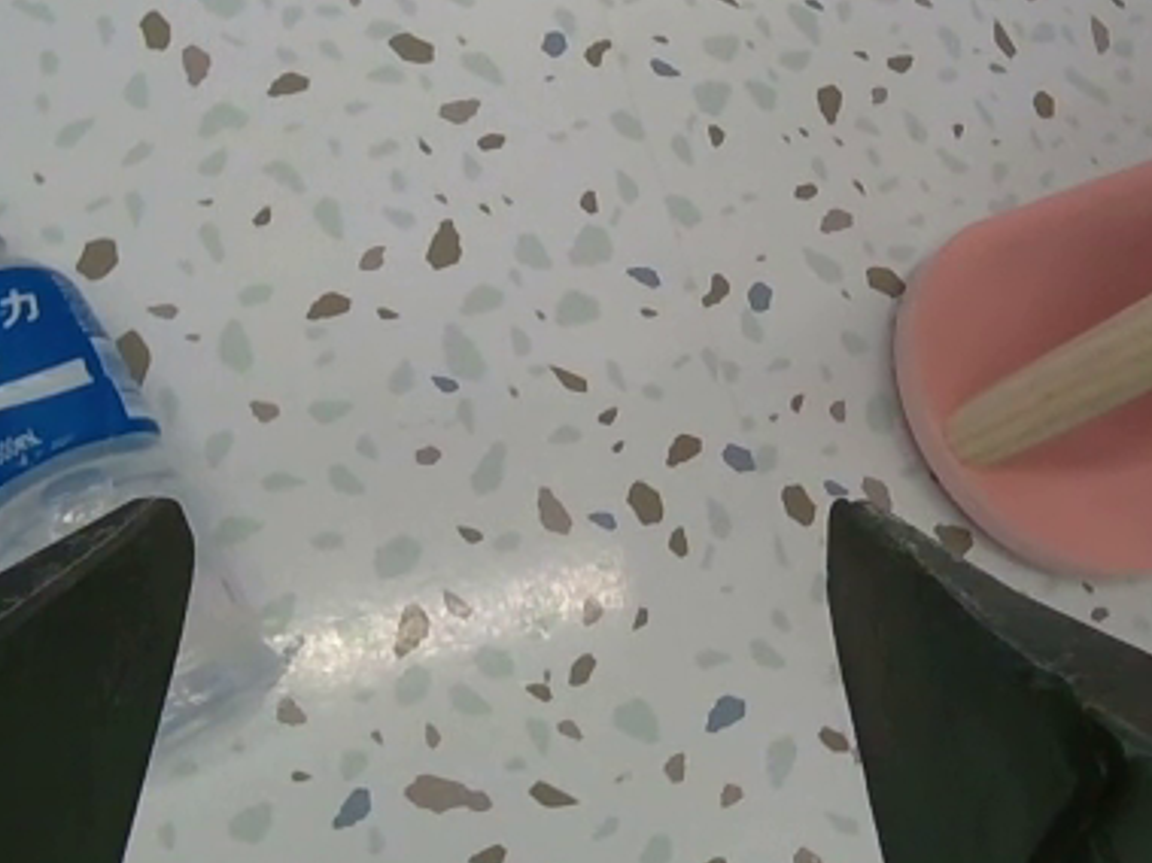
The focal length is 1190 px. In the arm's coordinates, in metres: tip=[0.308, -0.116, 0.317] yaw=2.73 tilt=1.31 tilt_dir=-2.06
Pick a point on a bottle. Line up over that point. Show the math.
Bottle: at (34, 408)
Where the gripper would land: (290, 769)
Gap right in the picture ≈ -0.095 m
Gap up in the picture ≈ 0.098 m
Picture right, in the arm's axes = (cos(yaw), sin(yaw)) = (cos(2.73), sin(2.73)) = (-0.916, 0.400)
Picture up, in the arm's axes = (-sin(yaw), cos(yaw)) = (-0.400, -0.916)
Move = gap right * picture right + gap up * picture up = -0.095 * (-0.916, 0.400) + 0.098 * (-0.400, -0.916) = (0.048, -0.128) m
Goal = tip + move = (0.308, -0.116) + (0.048, -0.128) = (0.356, -0.244) m
Length of the move = sqrt(0.048^2 + (-0.128)^2) = 0.137 m
Lined up to begin with (within 0.02 m)? 0.137 >= 0.02, so no
